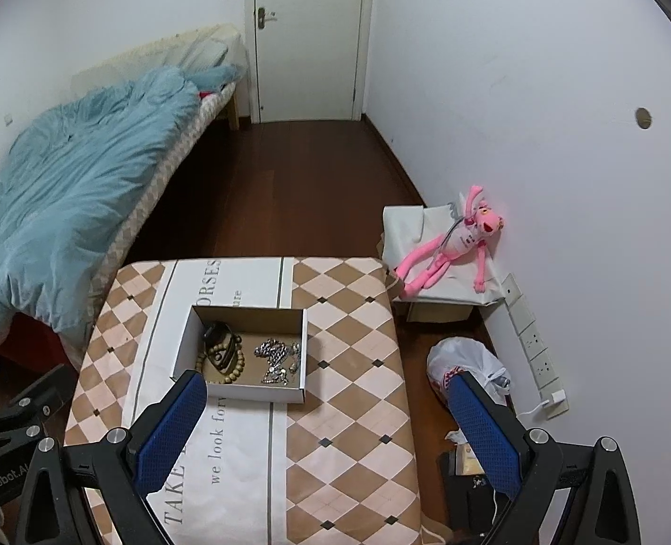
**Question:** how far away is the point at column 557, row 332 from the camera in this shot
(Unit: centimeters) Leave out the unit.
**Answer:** 56.6

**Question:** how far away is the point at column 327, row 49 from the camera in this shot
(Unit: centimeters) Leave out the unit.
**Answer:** 174.2

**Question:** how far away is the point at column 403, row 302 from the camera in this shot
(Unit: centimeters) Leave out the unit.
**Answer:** 88.2

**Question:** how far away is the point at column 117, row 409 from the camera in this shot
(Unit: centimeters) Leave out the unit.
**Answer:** 32.9

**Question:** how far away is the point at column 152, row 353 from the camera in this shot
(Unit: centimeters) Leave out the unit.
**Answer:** 40.5

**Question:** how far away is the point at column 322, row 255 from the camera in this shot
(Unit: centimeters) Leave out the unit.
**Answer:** 120.2

